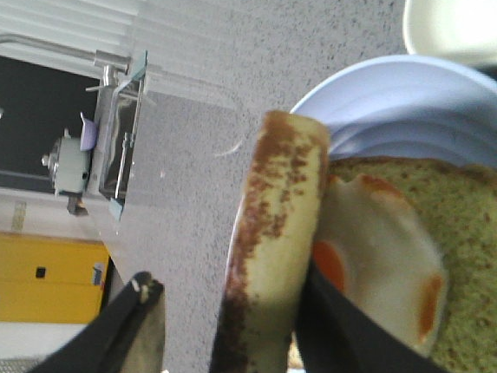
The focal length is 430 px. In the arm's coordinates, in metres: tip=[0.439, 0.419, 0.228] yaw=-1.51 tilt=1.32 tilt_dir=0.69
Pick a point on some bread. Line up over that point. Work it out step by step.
Bread: pixel (276, 246)
Going straight down, the gripper lands at: (418, 323)
Gap right in the picture ≈ 0.030 m (measured in the arm's xy plane; from this camera angle, the point appears left of the landing spot)
Gap up in the picture ≈ 0.004 m
Picture right, in the arm's axes = (cos(yaw), sin(yaw)) = (cos(-1.51), sin(-1.51)) = (0.061, -0.998)
Picture up, in the arm's axes = (-sin(yaw), cos(yaw)) = (0.998, 0.061)
Move = gap right × picture right + gap up × picture up = 0.030 × (0.061, -0.998) + 0.004 × (0.998, 0.061) = (0.006, -0.030) m
New position = tip + move = (0.439, 0.419) + (0.006, -0.030) = (0.445, 0.389) m
Distance to move = √(0.006² + (-0.030)²) = 0.031 m
Lined up already (within 0.02 m)? 0.031 ≥ 0.02, so no
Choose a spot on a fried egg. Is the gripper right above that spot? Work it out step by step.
Fried egg: pixel (376, 256)
Going straight down, the gripper lands at: (418, 323)
Gap right in the picture ≈ -0.009 m
Gap up in the picture ≈ 0.027 m
Picture right, in the arm's axes = (cos(yaw), sin(yaw)) = (cos(-1.51), sin(-1.51)) = (0.061, -0.998)
Picture up, in the arm's axes = (-sin(yaw), cos(yaw)) = (0.998, 0.061)
Move = gap right × picture right + gap up × picture up = -0.009 × (0.061, -0.998) + 0.027 × (0.998, 0.061) = (0.026, 0.011) m
New position = tip + move = (0.439, 0.419) + (0.026, 0.011) = (0.465, 0.430) m
Distance to move = √(0.026² + 0.011²) = 0.028 m
Lined up (within 0.02 m)? 0.028 ≥ 0.02, so no
